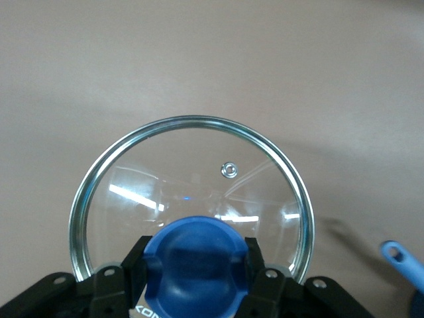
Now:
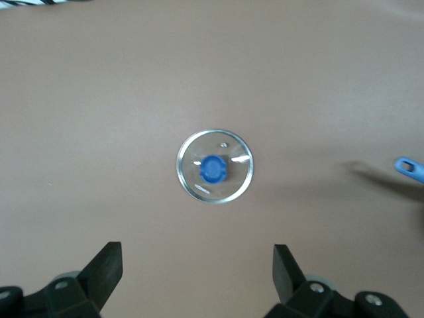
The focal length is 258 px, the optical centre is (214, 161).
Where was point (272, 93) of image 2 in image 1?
[264, 113]
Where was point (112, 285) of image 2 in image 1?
on the gripper
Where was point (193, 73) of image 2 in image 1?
[174, 61]
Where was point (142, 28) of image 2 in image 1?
out of view
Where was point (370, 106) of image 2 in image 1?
[374, 162]
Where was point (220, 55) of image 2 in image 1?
[213, 47]
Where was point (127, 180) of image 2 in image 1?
[63, 169]
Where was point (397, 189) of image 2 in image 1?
[374, 265]
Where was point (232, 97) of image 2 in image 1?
[215, 104]
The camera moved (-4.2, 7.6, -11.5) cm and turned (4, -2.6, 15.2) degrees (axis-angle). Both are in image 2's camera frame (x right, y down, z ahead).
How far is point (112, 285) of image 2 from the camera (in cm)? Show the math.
Match in image 1: it moves with the camera, so can't triangulate
Estimated depth ≈ 13.5 cm
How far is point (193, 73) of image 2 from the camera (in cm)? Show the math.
Match in image 1: (174, 61)
Lens distortion: small
Corrected for the turn = (174, 61) rotated by (-4, 2.6, -15.2) degrees = (165, 94)
Parallax in x = 165 − 193 = -28 px
Pixels from centre = 165 − 214 = -49 px
Depth = (focal length × move right − pixels from centre × move ahead) ÷ parallax = (258 × (-4.2) − (-49) × (-11.5)) ÷ (-28) = (-1083.6 − 563.5) ÷ (-28) = -1647.1 ÷ (-28) = 58.8 cm
